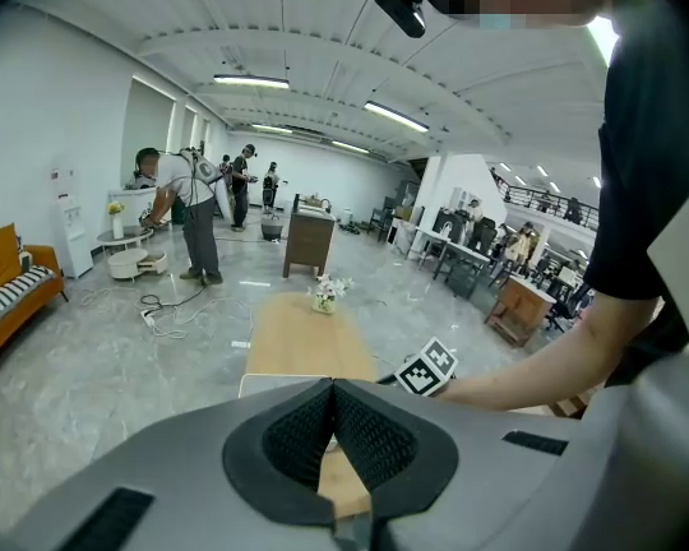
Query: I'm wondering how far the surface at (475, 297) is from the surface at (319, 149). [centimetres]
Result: 571.8
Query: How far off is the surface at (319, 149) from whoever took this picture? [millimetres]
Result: 5319
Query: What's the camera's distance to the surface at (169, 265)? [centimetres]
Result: 175.4
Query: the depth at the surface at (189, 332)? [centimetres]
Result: 110.4
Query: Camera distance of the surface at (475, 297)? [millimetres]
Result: 3364
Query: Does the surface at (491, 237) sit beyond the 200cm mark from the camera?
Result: yes
